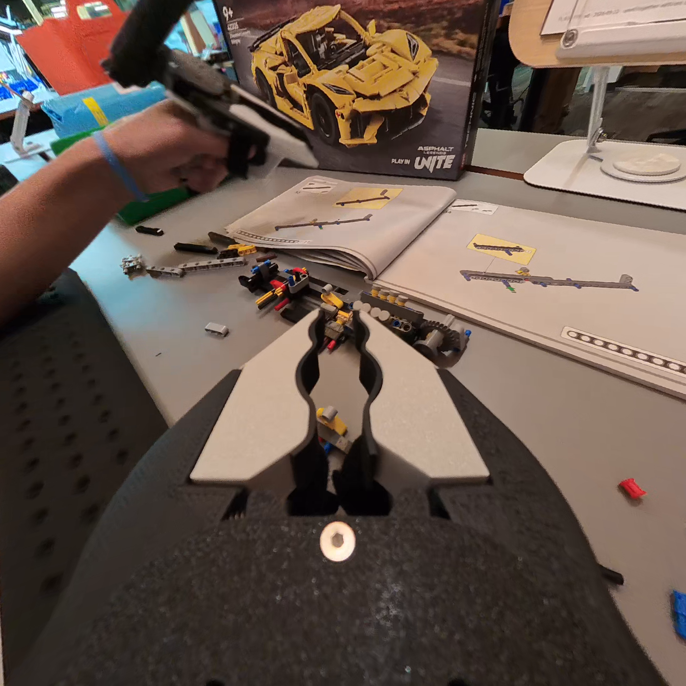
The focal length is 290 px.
### Depth-wise, which is further back, pixel (634, 587) or pixel (665, 136)?
(1) pixel (634, 587) (2) pixel (665, 136)
(2)

### Could you check which is nearer to the camera, pixel (632, 539) or pixel (432, 376)?
(1) pixel (632, 539) (2) pixel (432, 376)
(2)

### Checking: how far is pixel (443, 164) from my camera right now?
(1) 40.6 centimetres (2) 26.9 centimetres
(1)

### How far away does pixel (616, 180) sit from the point where this was shot?
(1) 50.6 centimetres (2) 34.5 centimetres
(2)

### Check whether the distance from the camera to pixel (331, 194) exceeds 100 centimetres.
(1) Yes (2) No
(2)

